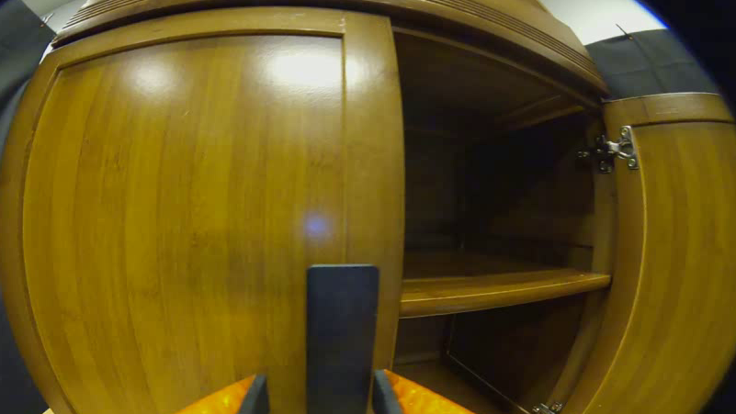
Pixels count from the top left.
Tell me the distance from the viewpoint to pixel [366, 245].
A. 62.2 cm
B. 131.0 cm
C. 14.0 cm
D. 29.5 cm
C
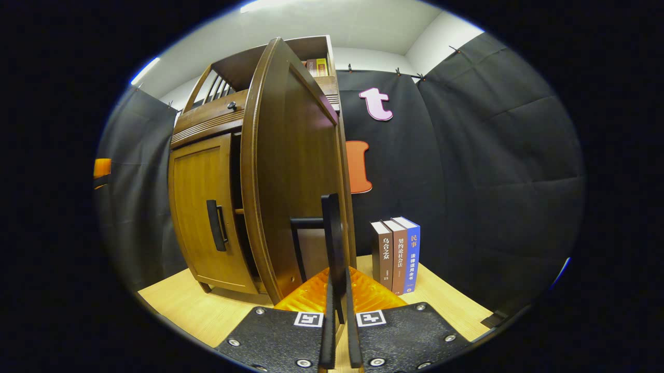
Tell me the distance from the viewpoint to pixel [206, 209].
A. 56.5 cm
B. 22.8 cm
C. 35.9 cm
C
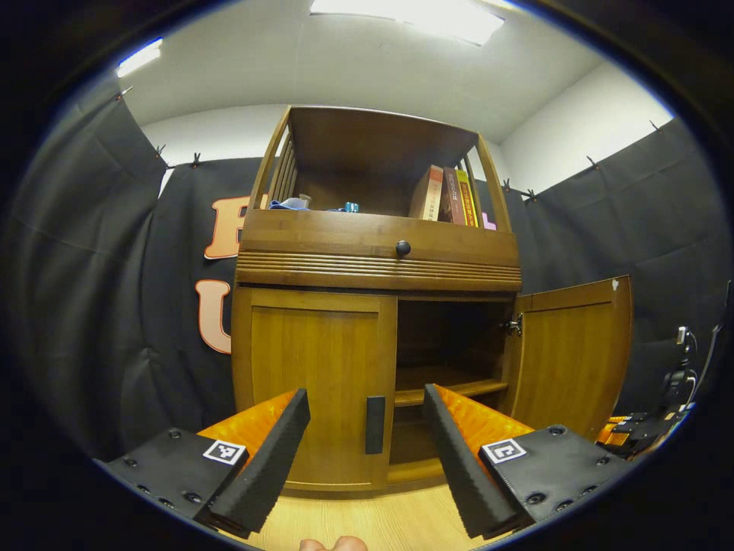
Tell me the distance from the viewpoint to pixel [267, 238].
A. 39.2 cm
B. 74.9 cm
A
